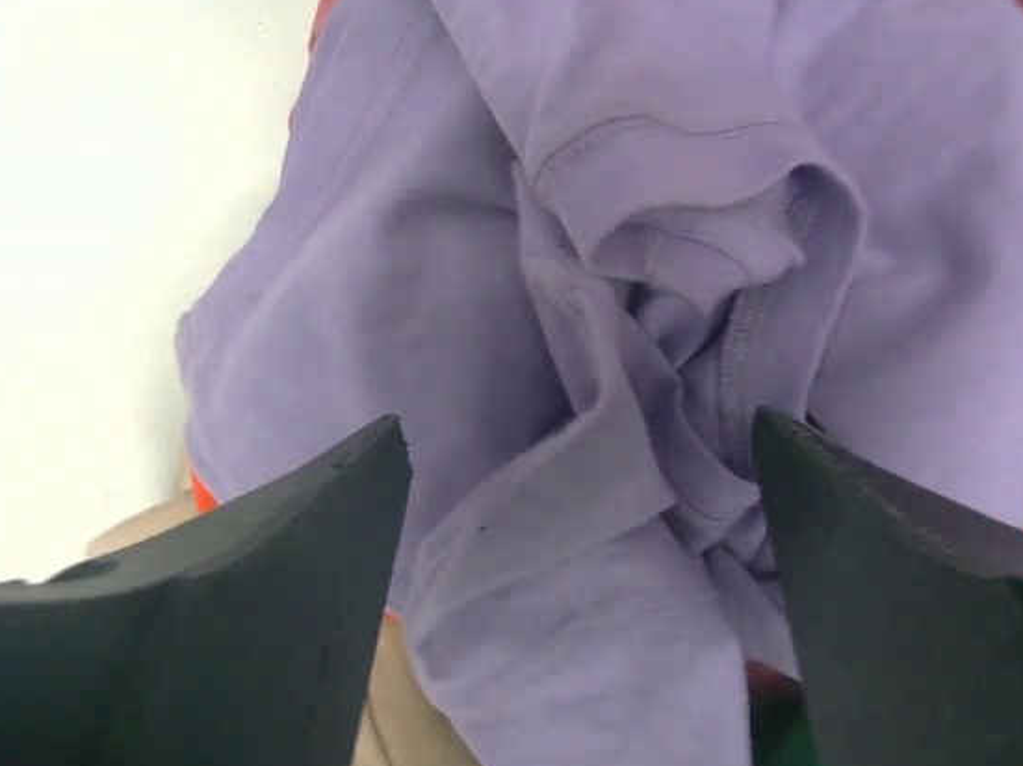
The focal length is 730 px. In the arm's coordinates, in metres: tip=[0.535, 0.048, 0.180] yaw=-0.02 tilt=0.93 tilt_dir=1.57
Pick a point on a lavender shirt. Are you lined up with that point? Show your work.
Lavender shirt: at (641, 112)
Where the gripper would land if lowered vertically: (581, 427)
Error right in the picture: about 0.013 m
Error up in the picture: about 0.065 m
Picture right, in the arm's axes = (cos(yaw), sin(yaw)) = (cos(-0.02), sin(-0.02)) = (1.000, -0.020)
Picture up, in the arm's axes = (-sin(yaw), cos(yaw)) = (0.020, 1.000)
Move = error right * picture right + error up * picture up = 0.013 * (1.000, -0.020) + 0.065 * (0.020, 1.000) = (0.014, 0.065) m
Target = tip + move = (0.535, 0.048) + (0.014, 0.065) = (0.549, 0.113) m
Distance to move = sqrt(0.014^2 + 0.065^2) = 0.066 m
Lined up (within 0.02 m)? 0.066 >= 0.02, so no
